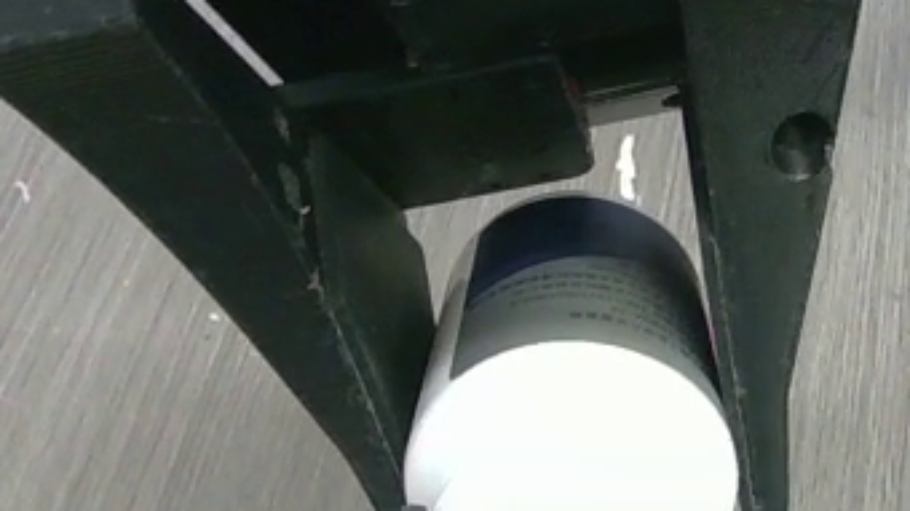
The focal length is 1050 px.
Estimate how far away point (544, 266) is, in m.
0.167
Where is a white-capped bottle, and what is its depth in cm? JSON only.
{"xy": [571, 450], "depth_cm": 13.3}
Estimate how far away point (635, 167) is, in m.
0.407
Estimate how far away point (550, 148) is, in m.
0.180
